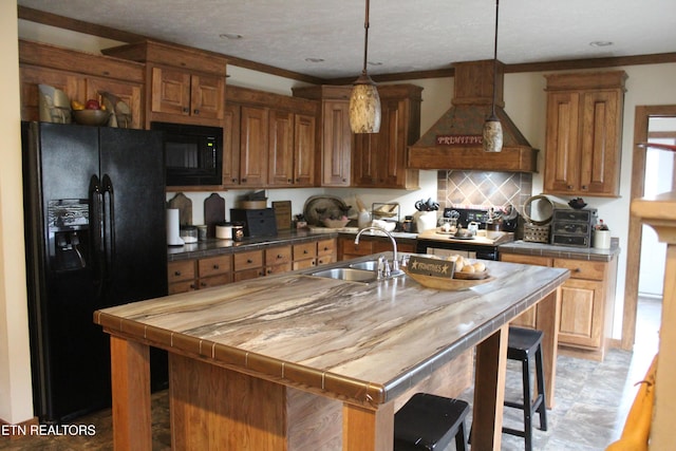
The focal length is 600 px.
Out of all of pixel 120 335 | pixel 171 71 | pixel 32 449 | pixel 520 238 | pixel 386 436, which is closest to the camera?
pixel 386 436

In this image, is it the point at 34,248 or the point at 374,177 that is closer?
the point at 34,248

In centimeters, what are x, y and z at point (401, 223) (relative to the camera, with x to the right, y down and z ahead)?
(67, -2, 625)

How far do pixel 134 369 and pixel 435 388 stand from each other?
6.43 ft

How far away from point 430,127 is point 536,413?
124 inches

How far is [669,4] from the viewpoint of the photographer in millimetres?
3561

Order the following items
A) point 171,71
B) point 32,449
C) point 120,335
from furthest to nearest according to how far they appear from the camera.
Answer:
point 171,71 → point 32,449 → point 120,335

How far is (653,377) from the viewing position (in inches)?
32.1

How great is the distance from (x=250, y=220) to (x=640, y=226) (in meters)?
3.56

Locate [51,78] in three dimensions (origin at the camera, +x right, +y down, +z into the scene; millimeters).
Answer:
(-1810, -926, 3770)

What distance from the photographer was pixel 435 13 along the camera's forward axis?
12.7ft

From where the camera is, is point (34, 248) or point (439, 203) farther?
point (439, 203)

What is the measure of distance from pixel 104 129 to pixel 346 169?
3.04m

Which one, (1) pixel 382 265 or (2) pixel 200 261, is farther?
(2) pixel 200 261

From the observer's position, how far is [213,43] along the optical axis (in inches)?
196

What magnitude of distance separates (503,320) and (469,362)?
169 cm

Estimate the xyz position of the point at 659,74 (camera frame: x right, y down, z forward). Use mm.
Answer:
(2711, -1273, 5035)

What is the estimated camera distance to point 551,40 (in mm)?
4602

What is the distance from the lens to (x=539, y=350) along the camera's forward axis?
11.6 feet

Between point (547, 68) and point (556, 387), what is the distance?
2861mm

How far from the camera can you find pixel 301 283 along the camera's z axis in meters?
3.21

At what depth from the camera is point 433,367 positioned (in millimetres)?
2006

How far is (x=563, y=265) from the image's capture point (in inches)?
196
